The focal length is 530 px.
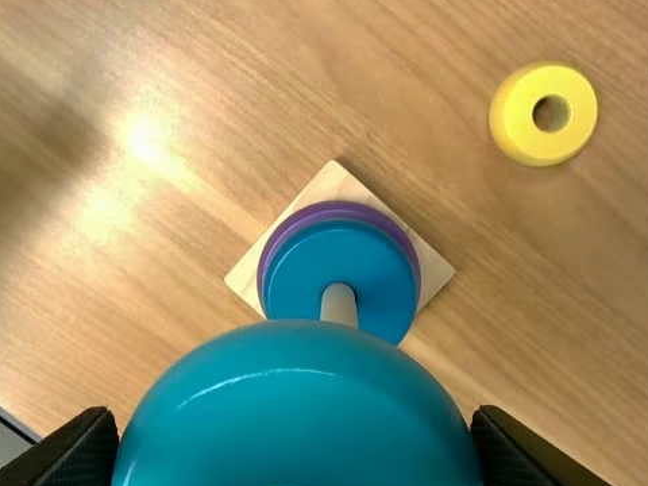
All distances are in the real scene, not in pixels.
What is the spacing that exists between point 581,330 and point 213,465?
10.36 inches

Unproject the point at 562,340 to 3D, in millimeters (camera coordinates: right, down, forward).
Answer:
(129, 53, 291)

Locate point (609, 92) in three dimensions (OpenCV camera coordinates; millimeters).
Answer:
(141, -75, 267)

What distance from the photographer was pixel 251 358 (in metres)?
0.08

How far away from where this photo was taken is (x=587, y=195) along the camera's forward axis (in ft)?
0.91

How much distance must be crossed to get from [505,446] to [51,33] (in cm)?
28.5

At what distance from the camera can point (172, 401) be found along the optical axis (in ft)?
0.26

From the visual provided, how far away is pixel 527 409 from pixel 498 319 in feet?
0.18

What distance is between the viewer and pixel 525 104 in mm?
250

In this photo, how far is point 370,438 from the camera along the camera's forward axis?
3.10 inches

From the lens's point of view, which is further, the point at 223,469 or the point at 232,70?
the point at 232,70

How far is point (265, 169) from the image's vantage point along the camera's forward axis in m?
0.28

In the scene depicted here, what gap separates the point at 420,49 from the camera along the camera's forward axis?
0.865 feet

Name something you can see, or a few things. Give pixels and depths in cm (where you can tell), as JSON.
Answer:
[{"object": "peg", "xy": [340, 304], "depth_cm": 20.4}, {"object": "purple ring", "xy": [338, 209]}, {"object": "light blue ring", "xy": [301, 393]}, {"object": "dark blue ring", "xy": [320, 267]}, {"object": "table", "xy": [624, 284], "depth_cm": 28.6}, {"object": "yellow ring", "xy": [513, 118]}]

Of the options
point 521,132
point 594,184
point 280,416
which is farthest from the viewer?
point 594,184

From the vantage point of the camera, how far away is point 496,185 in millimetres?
276

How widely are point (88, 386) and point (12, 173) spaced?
0.422 feet

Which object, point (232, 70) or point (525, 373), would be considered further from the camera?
point (525, 373)
